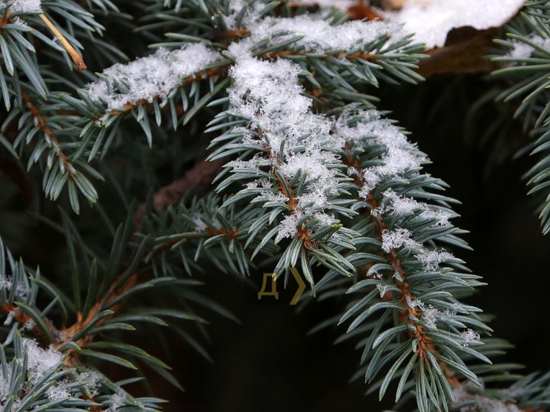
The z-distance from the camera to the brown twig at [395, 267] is 279 mm.
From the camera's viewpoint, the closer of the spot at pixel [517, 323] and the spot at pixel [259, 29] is the spot at pixel [259, 29].
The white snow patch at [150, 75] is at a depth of 300 mm.
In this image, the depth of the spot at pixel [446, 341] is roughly 260 mm.
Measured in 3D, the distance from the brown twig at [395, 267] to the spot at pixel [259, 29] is 126 mm.
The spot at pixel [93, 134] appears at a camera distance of 298 mm.
